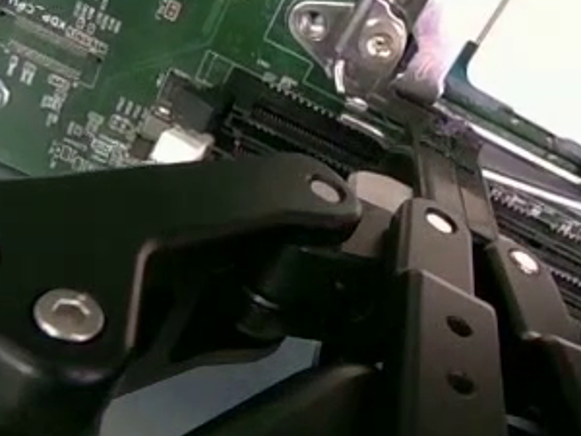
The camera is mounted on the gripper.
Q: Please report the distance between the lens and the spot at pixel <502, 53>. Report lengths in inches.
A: 5.4 inches.
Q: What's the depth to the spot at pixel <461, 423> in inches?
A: 3.0 inches.
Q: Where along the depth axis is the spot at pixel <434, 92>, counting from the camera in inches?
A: 5.7 inches.
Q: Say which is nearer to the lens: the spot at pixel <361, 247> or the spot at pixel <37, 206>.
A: The spot at pixel <37, 206>.
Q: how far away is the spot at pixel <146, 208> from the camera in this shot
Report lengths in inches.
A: 3.6 inches.
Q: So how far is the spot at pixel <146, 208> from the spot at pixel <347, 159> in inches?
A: 2.9 inches.
